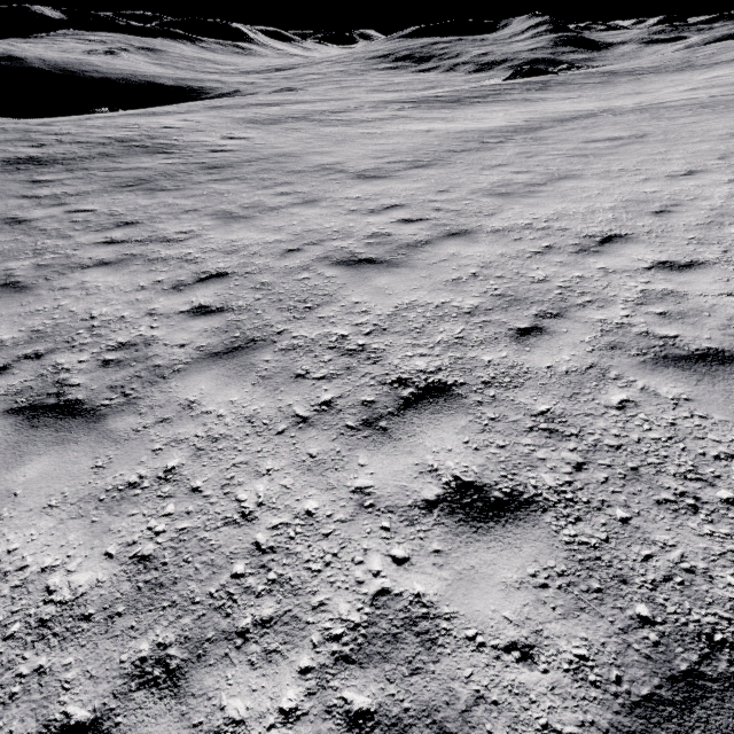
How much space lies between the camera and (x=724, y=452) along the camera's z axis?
2369 mm

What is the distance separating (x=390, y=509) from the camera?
2.36 meters

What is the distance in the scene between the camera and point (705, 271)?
4.15 meters

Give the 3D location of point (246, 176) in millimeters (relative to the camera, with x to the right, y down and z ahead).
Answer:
(-3681, -5809, 11164)

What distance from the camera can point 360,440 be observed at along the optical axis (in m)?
2.84

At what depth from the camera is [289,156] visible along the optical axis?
13.4 meters

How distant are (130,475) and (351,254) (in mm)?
4324

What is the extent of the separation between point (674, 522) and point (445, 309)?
2777mm

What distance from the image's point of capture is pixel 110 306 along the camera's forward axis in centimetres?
513

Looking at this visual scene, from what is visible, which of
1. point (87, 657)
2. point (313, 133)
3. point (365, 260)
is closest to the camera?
point (87, 657)

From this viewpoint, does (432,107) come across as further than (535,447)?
Yes

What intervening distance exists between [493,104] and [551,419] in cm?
2849

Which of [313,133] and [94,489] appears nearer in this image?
[94,489]

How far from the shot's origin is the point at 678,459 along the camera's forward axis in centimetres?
238

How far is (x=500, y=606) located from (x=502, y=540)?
0.35 m

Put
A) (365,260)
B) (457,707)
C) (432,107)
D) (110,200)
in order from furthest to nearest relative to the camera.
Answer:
(432,107)
(110,200)
(365,260)
(457,707)

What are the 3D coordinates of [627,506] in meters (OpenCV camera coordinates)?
(1.55, 0.83, 2.18)

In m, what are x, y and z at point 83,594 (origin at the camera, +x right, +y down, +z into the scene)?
(-1.67, 1.34, 2.16)

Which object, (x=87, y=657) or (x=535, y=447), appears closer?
(x=87, y=657)

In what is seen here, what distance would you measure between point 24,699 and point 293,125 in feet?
77.1

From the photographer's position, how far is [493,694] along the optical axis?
5.30 feet

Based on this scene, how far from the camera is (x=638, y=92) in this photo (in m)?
23.7

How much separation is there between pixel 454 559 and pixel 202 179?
1256 centimetres
